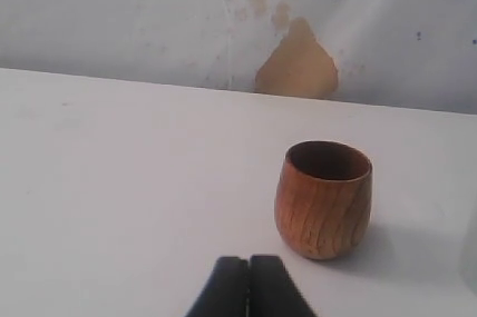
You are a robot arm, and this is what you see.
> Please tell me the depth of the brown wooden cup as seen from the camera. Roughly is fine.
15 inches
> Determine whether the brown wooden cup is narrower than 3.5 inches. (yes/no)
yes
